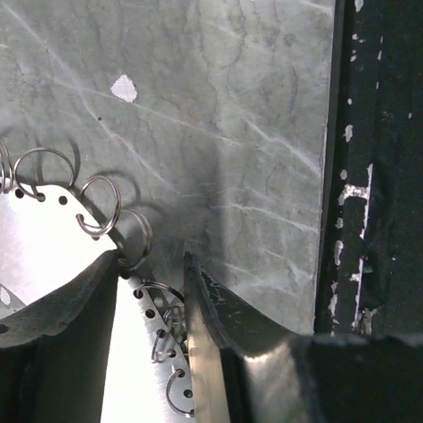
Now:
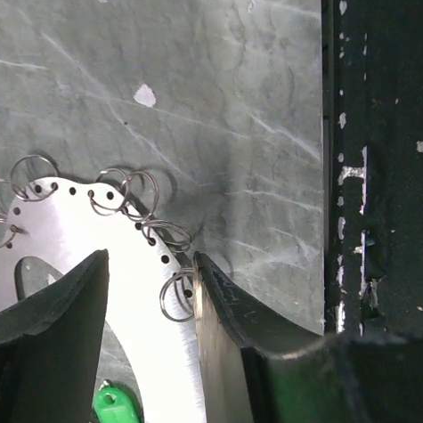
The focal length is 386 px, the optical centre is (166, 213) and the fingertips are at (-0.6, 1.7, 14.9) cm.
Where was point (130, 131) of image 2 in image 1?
[104, 128]
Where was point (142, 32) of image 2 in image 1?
[125, 12]
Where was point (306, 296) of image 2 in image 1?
[294, 324]
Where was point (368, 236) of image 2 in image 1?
[366, 263]
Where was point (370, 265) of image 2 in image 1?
[365, 294]
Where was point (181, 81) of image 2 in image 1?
[167, 74]
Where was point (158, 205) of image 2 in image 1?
[126, 215]
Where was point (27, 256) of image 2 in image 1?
out of view
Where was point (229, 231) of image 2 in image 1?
[213, 250]
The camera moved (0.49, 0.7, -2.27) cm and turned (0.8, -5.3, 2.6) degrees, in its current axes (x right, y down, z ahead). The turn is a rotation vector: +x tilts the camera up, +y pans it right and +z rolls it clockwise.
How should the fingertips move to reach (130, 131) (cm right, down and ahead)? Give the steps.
In image 1: (104, 128)
Lens distortion: small
With the camera's turn undone = (104, 128) rotated by (-0.8, 5.3, -2.6) degrees = (137, 137)
Disparity in x = 137 - 130 = 7 px, too small to triangulate
Depth by eye ≈ 17.2 cm
Right of the camera = (x - centre x) × depth / focal length = (130 - 166) × 17.2 / 386 = -1.6 cm
Down from the camera = (y - centre y) × depth / focal length = (131 - 213) × 17.2 / 386 = -3.7 cm
Offset = (right, down, depth) - fingertips = (-1.6, -3.7, 17.2) - (-0.6, 1.7, 14.9) = (-1.0, -5.4, 2.3) cm
Would the fingertips close on that exact spot? no
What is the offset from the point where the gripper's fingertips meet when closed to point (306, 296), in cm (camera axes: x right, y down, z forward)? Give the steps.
In image 1: (294, 324)
Lens distortion: small
With the camera's turn undone = (294, 324) rotated by (-0.8, 5.3, -2.6) degrees = (341, 327)
Disparity in x = 341 - 306 = 35 px
Pixels from centre = 341 - 166 = 175 px
Depth = (focal length × move right - pixels from centre × move ahead) / disparity = (386 × 0.49 - 175 × (-2.27)) / 35 = (189.14 - (-397.25)) / 35 = 586.39 / 35 = 16.8 cm
Right of the camera = (x - centre x) × depth / focal length = (306 - 166) × 16.8 / 386 = 6.1 cm
Down from the camera = (y - centre y) × depth / focal length = (296 - 213) × 16.8 / 386 = 3.6 cm
Offset = (right, down, depth) - fingertips = (6.1, 3.6, 16.8) - (-0.6, 1.7, 14.9) = (6.7, 1.9, 1.9) cm
Would the fingertips close on that exact spot? no
